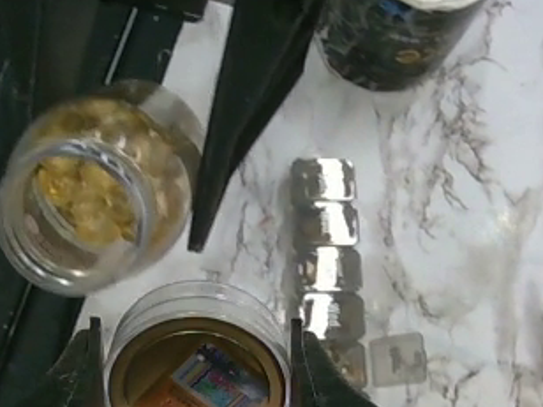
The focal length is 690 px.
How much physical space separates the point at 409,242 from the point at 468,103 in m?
0.115

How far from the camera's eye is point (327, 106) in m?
0.479

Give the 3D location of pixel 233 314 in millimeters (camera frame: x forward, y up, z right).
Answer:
(138, -22, -8)

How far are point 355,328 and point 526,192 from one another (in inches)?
6.57

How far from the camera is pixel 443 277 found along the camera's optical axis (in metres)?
0.452

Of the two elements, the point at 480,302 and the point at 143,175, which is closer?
the point at 143,175

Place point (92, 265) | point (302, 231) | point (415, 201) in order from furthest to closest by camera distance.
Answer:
point (415, 201) → point (302, 231) → point (92, 265)

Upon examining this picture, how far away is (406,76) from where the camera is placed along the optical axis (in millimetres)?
465

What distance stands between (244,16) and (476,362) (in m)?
0.322

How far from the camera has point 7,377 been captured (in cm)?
38.8

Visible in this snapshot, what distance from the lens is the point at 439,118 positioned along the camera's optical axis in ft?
1.610

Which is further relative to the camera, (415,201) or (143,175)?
(415,201)

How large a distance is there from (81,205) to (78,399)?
0.077 meters

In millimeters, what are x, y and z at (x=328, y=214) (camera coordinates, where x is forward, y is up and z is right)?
(429, -7, 35)

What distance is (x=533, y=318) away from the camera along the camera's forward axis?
45.3 centimetres

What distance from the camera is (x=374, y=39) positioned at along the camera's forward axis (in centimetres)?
43.2

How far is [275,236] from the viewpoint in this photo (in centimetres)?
44.2

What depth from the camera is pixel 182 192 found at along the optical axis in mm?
196

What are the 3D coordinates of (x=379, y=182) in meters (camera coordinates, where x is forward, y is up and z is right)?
(0.467, 0.013, 0.071)

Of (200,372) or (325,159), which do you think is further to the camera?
(325,159)

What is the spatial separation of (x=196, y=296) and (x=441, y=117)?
1.256 feet

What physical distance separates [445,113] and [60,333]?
0.296 meters

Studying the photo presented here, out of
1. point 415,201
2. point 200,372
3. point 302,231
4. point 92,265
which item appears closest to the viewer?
point 200,372
